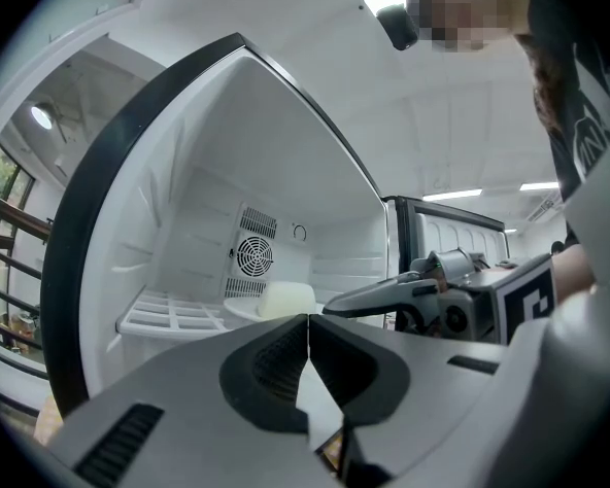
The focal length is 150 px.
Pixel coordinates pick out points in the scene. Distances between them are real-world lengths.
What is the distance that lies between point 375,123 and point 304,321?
2.691 metres

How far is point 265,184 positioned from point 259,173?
3.3 centimetres

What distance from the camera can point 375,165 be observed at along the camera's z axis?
254.0 cm

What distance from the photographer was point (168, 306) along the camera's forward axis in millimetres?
113

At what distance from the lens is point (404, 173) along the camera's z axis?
101.01 inches

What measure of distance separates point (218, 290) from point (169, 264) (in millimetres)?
95

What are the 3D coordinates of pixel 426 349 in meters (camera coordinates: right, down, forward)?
(0.054, 0.048, 0.052)

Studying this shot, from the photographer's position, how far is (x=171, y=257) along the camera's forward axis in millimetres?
199

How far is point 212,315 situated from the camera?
0.134m

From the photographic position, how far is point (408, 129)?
5.742 feet

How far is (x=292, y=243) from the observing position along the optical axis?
39.0 cm

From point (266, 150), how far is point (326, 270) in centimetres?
29.8

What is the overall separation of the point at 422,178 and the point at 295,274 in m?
3.493

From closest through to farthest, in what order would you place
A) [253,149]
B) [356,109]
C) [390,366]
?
1. [390,366]
2. [253,149]
3. [356,109]

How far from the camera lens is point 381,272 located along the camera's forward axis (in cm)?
30.1

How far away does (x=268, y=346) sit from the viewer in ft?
0.218

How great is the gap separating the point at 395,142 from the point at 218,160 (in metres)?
2.831

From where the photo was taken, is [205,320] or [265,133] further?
[265,133]

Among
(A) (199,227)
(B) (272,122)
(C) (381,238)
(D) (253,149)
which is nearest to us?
(B) (272,122)

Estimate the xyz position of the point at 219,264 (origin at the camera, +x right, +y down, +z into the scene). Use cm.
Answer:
(-15.1, 3.6, 25.6)

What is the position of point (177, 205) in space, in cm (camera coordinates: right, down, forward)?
(-20.8, -6.3, 20.8)

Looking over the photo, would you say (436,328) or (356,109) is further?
(356,109)

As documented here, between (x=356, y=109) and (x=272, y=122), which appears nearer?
(x=272, y=122)
